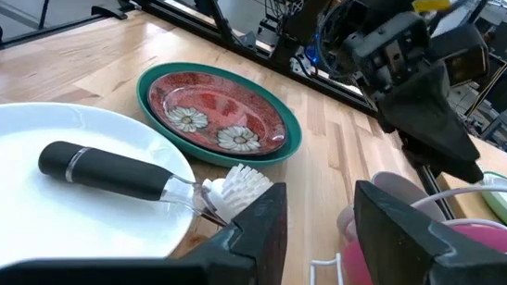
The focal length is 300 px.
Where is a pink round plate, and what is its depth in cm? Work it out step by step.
Location: (211, 111)
Opposite edges: (151, 89), (284, 139)
Size in pixels = √((284 - 151)² + (139 - 89)²) = 142 px
True size ≈ 20.8 cm
Distance = focal length × true size / size in pixels = 300 × 20.8 / 142 = 43.9 cm
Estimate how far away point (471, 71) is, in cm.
28.4
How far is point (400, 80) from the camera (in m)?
0.244
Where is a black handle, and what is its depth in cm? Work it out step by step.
Location: (83, 166)
Opposite edges: (40, 155), (164, 184)
Size in pixels = √((164 - 40)² + (184 - 155)²) = 127 px
True size ≈ 11.2 cm
Distance = focal length × true size / size in pixels = 300 × 11.2 / 127 = 26.5 cm
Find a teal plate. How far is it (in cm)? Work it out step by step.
Location: (156, 71)
Opposite edges: (138, 82), (296, 150)
Size in pixels = √((296 - 138)² + (150 - 82)²) = 172 px
True size ≈ 24.5 cm
Distance = focal length × true size / size in pixels = 300 × 24.5 / 172 = 42.7 cm
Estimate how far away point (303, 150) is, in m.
0.533
